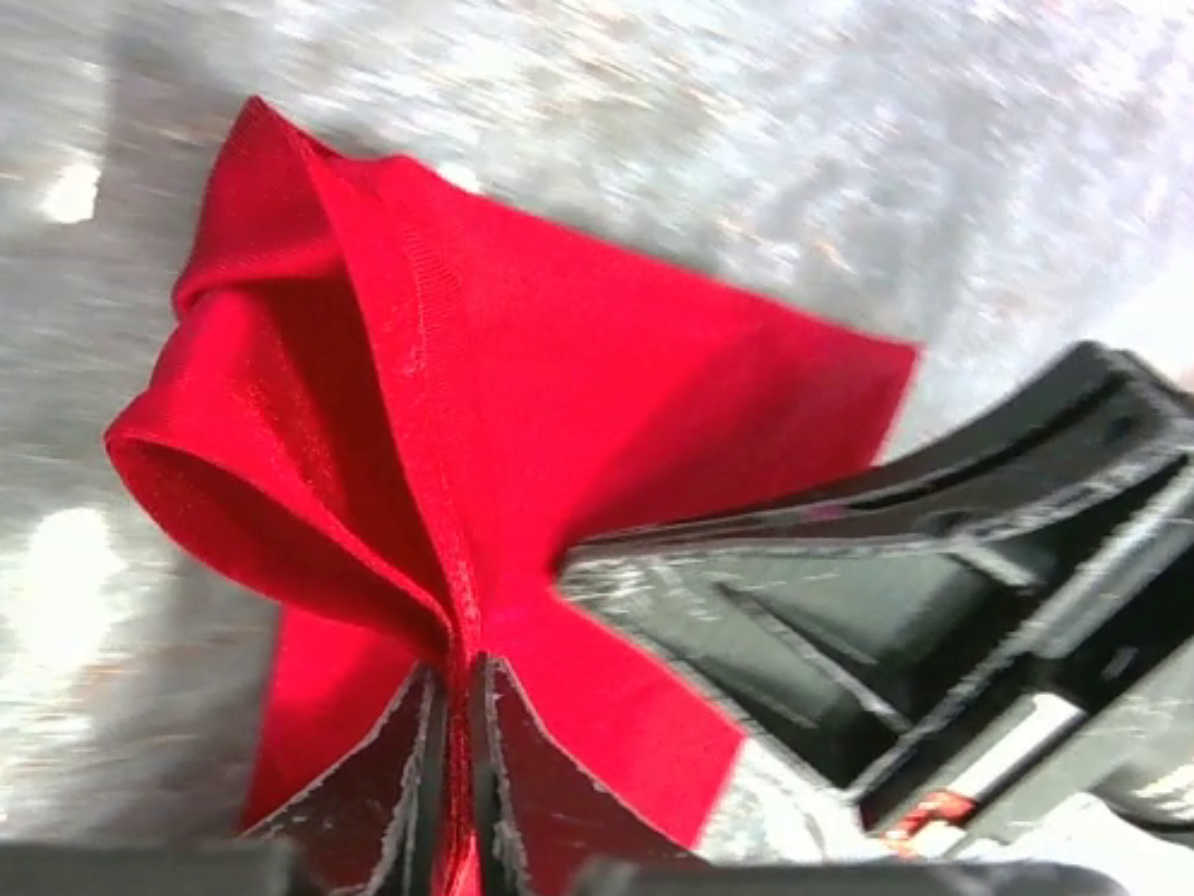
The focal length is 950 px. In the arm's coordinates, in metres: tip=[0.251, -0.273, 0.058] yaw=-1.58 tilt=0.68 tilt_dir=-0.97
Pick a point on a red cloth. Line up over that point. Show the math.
Red cloth: pixel (416, 387)
Going straight down, the gripper lands at: (318, 554)
Gap right in the picture ≈ 0.008 m
Gap up in the picture ≈ 0.040 m
Picture right, in the arm's axes = (cos(yaw), sin(yaw)) = (cos(-1.58), sin(-1.58)) = (-0.009, -1.000)
Picture up, in the arm's axes = (-sin(yaw), cos(yaw)) = (1.000, -0.009)
Move = gap right · picture right + gap up · picture up = 0.008 · (-0.009, -1.000) + 0.040 · (1.000, -0.009) = (0.040, -0.008) m
Target = tip + move = (0.251, -0.273) + (0.040, -0.008) = (0.291, -0.281) m
Length of the move = √(0.040² + (-0.008)²) = 0.041 m
Lined up before the move (within 0.02 m)? 0.041 ≥ 0.02, so no
